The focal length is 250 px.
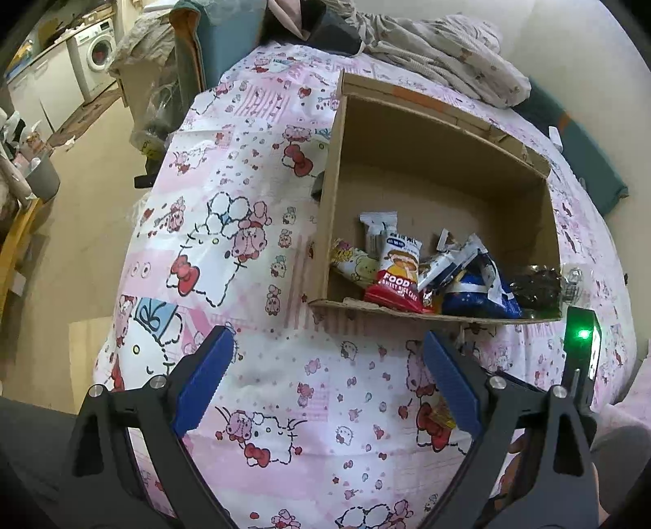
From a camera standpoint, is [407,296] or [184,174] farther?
[184,174]

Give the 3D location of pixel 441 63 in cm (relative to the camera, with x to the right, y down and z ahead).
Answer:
(43.4, -75.0, 65.5)

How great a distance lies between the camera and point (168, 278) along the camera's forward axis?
0.223m

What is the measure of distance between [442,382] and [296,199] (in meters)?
0.262

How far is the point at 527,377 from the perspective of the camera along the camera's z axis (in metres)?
0.237

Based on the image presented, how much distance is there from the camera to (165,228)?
10.23 inches

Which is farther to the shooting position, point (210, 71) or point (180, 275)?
point (210, 71)

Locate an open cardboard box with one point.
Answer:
[338,195]

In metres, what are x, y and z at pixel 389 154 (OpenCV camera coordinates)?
(0.072, -0.123, 0.264)

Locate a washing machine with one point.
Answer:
(96, 53)

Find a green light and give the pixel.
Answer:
(582, 335)

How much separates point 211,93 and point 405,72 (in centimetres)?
67.6

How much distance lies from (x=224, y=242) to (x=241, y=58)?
586 millimetres

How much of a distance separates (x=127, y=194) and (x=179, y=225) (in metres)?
0.910

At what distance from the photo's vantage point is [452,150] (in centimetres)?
23.5

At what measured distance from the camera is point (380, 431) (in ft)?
0.636

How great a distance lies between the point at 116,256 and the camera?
2.274ft

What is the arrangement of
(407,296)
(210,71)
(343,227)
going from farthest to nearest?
(210,71), (343,227), (407,296)

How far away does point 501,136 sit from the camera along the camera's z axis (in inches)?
12.50

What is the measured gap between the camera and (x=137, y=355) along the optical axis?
7.03 inches
